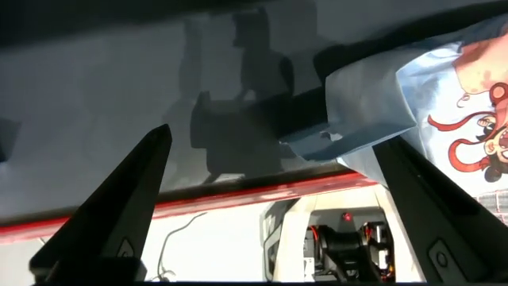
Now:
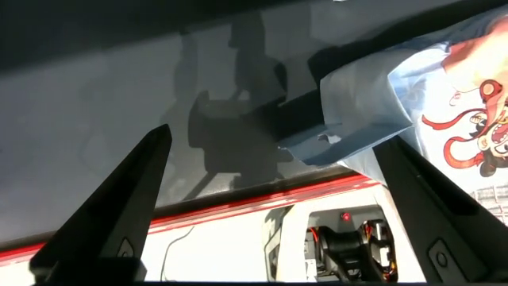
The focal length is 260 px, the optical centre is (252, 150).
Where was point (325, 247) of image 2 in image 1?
[325, 246]
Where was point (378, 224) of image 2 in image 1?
[378, 227]
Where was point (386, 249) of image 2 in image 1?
[385, 252]
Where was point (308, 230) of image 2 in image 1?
[308, 228]
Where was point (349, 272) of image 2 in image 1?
[347, 272]
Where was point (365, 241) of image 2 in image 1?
[364, 243]
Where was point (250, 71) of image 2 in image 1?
[255, 66]
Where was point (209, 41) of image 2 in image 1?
[215, 34]
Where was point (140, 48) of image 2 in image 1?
[146, 38]
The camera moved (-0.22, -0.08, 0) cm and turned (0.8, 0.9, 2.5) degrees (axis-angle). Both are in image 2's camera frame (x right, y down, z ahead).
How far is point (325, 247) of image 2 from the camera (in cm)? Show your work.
Same point in image 1: (325, 246)
Lens distortion: small
With the camera's turn undone = (325, 246) rotated by (-0.8, -0.9, -2.5) degrees = (325, 247)
Parallax in x = 325 - 325 = 0 px, too small to triangulate
Depth by eye ≈ 96.8 cm
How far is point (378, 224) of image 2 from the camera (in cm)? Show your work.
Same point in image 1: (378, 227)
Lens distortion: small
With the camera's turn undone = (378, 227) rotated by (-0.8, -0.9, -2.5) degrees = (377, 225)
Parallax in x = 377 - 378 = -1 px, too small to triangulate
Depth by eye ≈ 99.6 cm
